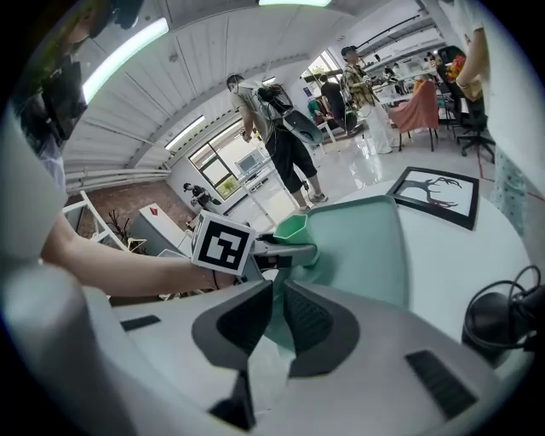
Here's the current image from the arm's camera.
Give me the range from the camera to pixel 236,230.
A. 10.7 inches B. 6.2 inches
B.
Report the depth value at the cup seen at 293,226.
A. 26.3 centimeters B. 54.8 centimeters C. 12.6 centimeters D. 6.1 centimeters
A.
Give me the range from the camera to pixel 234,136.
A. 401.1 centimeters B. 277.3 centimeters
A.
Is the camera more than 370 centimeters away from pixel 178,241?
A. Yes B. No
B.
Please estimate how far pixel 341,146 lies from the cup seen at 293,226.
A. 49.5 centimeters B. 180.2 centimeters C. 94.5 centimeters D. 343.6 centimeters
D.
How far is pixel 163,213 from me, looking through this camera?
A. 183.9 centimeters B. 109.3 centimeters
A.
